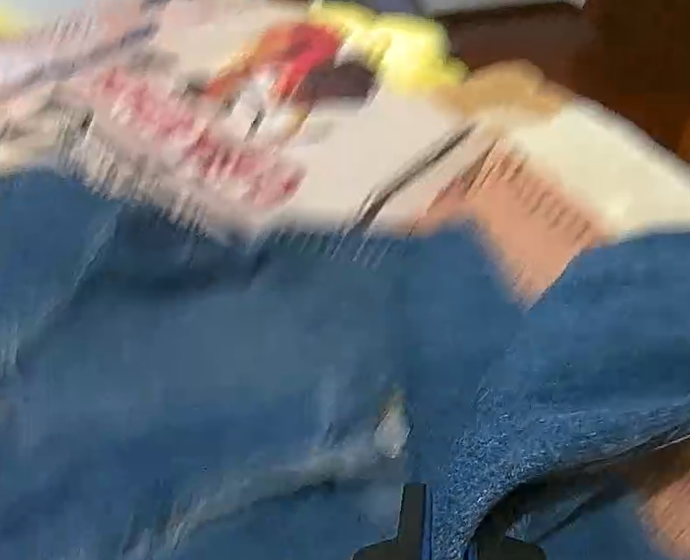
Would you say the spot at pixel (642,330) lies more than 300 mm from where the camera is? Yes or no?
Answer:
no
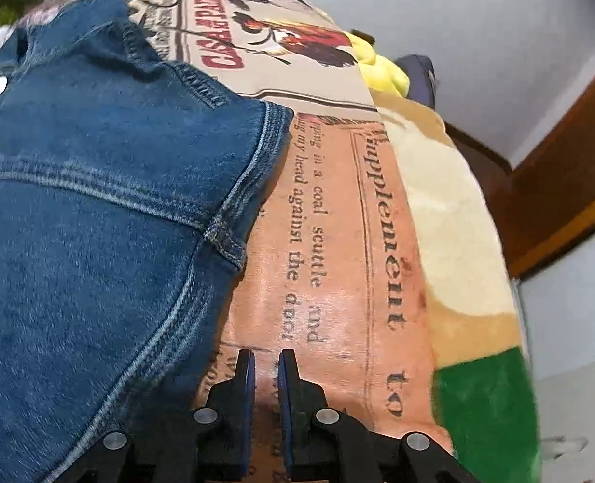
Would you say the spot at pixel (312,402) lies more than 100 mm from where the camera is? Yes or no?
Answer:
no
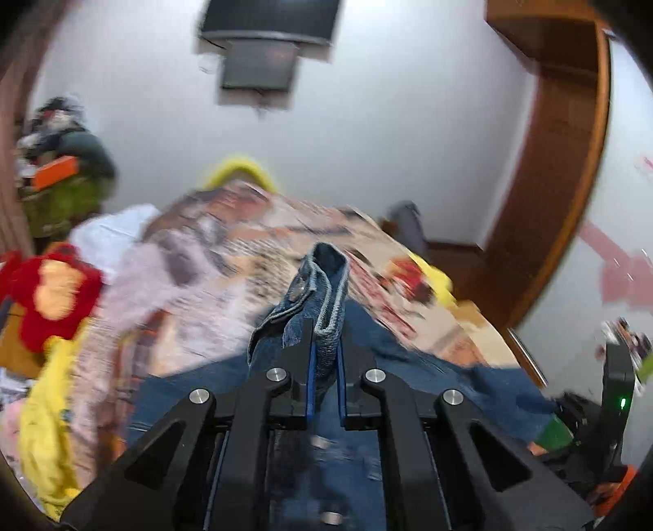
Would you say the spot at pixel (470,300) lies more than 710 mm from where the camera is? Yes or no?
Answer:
yes
